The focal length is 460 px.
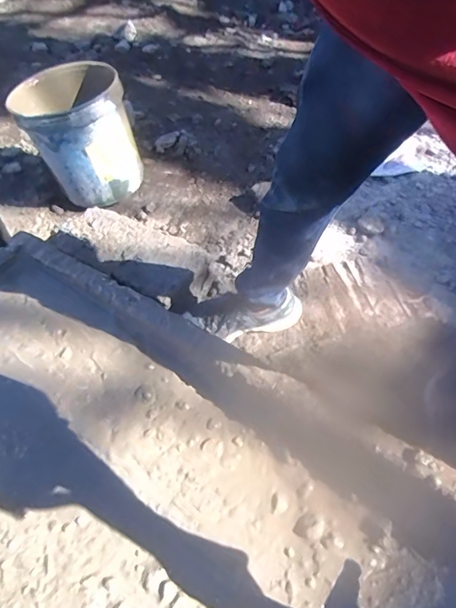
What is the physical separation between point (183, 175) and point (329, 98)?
109.1 cm

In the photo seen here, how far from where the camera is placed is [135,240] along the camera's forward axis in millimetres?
1231

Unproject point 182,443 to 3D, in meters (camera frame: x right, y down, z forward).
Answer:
(-0.082, 0.254, 0.834)

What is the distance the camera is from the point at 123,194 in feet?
4.986

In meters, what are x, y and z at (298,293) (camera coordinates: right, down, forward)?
(0.187, -0.028, 1.202)

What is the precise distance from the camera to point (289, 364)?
1.075m

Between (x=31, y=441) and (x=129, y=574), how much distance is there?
292 millimetres

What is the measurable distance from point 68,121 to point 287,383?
0.963 metres

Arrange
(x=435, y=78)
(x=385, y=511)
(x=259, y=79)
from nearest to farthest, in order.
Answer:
(x=435, y=78) < (x=385, y=511) < (x=259, y=79)

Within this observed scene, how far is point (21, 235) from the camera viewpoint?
1.152m

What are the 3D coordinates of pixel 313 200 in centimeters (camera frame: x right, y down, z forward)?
(13.3, -16.1, 70.3)

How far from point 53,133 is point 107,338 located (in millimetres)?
669

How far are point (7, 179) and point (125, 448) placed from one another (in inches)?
50.90

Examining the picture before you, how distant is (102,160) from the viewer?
4.591ft

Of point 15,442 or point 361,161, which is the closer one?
point 361,161

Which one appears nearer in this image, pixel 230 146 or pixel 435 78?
pixel 435 78

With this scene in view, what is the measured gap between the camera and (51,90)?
56.28 inches

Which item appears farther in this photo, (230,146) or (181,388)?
(230,146)

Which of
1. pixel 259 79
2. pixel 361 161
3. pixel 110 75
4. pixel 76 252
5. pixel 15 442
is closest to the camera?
pixel 361 161

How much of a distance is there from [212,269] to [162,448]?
0.573m

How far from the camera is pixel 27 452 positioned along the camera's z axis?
82.3cm

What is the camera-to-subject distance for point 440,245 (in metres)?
1.313

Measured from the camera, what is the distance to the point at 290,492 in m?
0.773
